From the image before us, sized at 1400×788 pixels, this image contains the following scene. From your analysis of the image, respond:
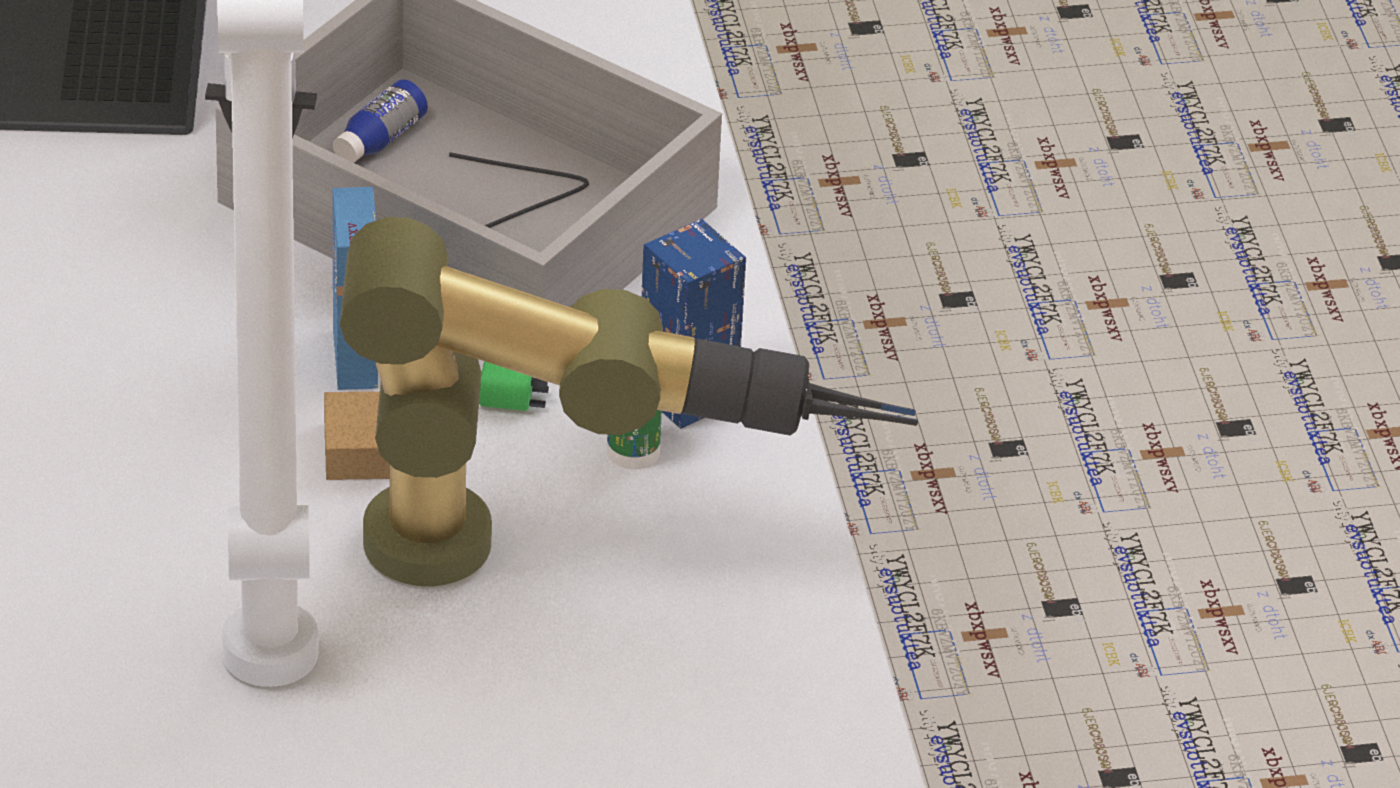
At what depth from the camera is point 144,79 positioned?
554.2cm

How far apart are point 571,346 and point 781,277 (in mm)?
1708

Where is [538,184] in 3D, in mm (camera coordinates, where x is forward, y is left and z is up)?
(5452, 162, 211)

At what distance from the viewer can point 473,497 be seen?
504.3cm

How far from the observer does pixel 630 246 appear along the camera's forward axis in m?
5.312

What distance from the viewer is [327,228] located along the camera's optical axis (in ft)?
17.498

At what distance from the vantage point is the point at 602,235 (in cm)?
525.1

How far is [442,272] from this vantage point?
4833 mm

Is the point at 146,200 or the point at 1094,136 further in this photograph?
the point at 1094,136

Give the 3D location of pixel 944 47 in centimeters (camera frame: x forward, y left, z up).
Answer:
(691.5, -31.2, 44.2)

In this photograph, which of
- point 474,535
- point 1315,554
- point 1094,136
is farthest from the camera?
point 1094,136

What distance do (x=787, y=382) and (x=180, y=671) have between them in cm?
60.8

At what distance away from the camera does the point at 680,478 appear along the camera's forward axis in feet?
16.822

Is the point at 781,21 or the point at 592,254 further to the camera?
the point at 781,21

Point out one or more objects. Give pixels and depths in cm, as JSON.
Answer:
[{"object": "box", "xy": [352, 436], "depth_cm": 509.3}, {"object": "plug", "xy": [509, 389], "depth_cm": 516.9}]

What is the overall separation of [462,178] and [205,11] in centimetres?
35.8

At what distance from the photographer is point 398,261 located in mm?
4802

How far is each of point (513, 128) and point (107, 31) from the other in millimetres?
442
